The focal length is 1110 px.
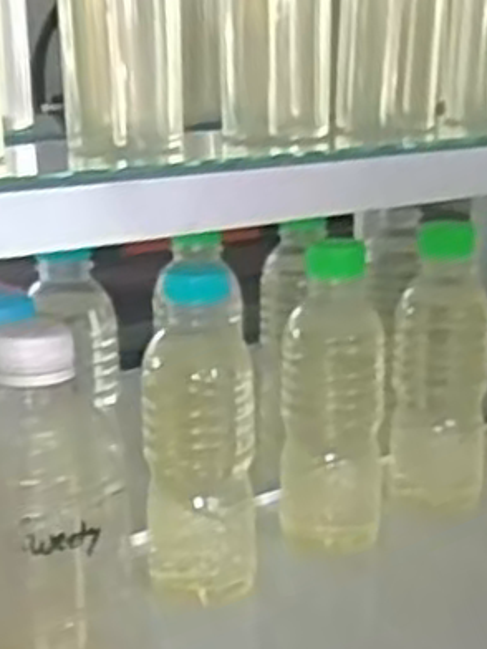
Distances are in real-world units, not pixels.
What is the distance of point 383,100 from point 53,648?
314 millimetres

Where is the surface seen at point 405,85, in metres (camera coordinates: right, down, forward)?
(0.080, -0.117, 0.564)

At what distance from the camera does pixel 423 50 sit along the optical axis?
1.837 ft

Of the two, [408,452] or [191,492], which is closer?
[191,492]

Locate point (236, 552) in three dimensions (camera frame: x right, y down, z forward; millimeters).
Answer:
(-4, 117, 563)

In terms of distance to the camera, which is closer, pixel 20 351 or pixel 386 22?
pixel 20 351

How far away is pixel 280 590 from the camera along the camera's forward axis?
637mm

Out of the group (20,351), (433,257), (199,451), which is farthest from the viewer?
(433,257)

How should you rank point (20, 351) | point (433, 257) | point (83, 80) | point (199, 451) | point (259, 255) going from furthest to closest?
point (259, 255)
point (433, 257)
point (199, 451)
point (83, 80)
point (20, 351)

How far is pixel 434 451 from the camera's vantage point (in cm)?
66.4

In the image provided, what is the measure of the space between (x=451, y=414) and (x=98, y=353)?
0.21 m

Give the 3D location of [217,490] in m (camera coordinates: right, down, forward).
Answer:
(-0.013, 0.084, 0.554)

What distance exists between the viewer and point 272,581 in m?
0.64

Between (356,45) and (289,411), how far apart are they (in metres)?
0.19

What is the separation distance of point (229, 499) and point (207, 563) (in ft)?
0.12

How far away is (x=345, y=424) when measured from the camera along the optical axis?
1.969ft

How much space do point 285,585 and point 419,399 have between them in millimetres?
134

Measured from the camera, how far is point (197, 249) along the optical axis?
2.259 ft

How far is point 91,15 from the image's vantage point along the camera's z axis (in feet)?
1.55

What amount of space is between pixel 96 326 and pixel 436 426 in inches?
8.24

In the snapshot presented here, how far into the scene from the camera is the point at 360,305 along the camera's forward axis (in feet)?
1.93

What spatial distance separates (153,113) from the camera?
0.48m

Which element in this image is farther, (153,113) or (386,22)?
(386,22)
